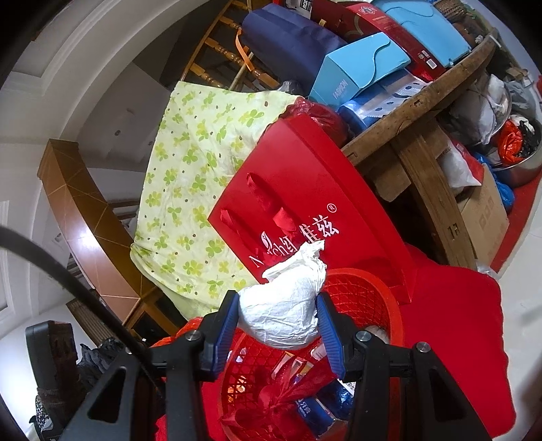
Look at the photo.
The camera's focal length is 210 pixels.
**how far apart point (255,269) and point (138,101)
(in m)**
It comes to 3.012 m.

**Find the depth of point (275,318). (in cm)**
Looks like 10.8 cm.

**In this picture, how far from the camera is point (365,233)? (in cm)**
Close to 26.4 cm.

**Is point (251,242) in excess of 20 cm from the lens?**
yes

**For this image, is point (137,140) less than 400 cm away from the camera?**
yes

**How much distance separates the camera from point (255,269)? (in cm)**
50.3 cm or so.

